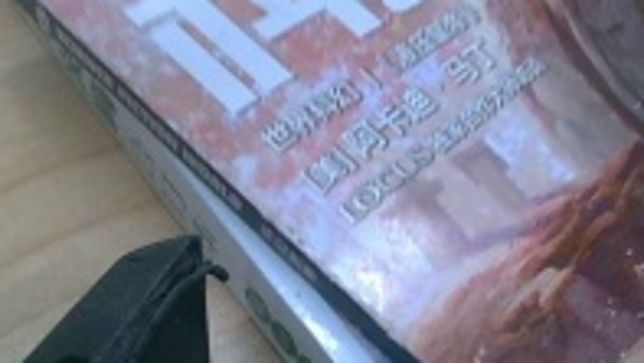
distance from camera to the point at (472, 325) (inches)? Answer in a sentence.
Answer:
That's 4.2 inches.
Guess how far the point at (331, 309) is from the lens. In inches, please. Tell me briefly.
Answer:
4.3 inches, roughly.
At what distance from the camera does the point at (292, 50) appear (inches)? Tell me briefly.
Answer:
About 5.1 inches.
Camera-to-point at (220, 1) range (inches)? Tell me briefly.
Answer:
5.3 inches.
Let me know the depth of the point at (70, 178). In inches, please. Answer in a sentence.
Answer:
The point at (70, 178) sits about 5.3 inches away.
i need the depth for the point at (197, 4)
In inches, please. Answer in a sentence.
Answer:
The point at (197, 4) sits about 5.2 inches away.
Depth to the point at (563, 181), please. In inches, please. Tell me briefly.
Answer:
About 5.0 inches from the camera.
